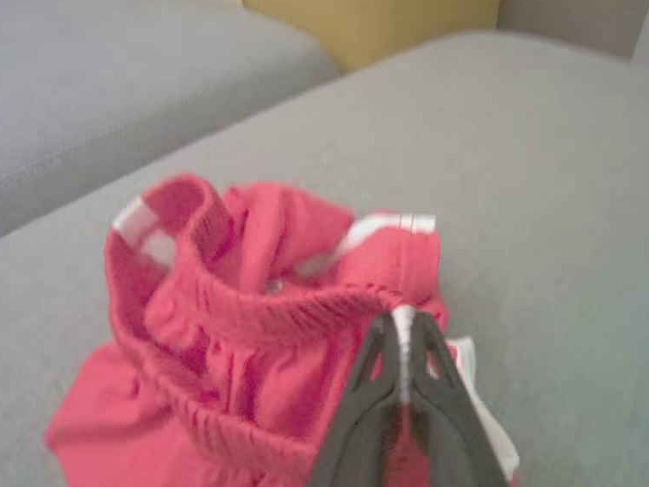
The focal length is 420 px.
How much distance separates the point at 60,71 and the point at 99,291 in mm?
504

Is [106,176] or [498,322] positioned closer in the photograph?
[498,322]

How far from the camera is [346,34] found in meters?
0.682

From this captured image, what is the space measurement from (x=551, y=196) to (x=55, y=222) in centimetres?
38.1

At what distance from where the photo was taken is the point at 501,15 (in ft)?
2.523

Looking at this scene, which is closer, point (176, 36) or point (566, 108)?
point (566, 108)

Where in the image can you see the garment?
[221,348]

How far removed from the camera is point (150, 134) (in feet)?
1.843

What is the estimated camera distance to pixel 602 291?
0.795 feet

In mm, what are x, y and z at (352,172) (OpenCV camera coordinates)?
(24, -58, 358)

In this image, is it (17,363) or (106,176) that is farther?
(106,176)

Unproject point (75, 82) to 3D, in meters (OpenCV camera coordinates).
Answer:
(-0.317, -0.206, 0.620)

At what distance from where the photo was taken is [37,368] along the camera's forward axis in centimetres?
24.1

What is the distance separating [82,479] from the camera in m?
0.174

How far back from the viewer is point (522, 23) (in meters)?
0.744

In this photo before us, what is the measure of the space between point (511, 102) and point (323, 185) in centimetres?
25.8

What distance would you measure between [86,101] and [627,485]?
26.18 inches

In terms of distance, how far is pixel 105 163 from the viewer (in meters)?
0.537
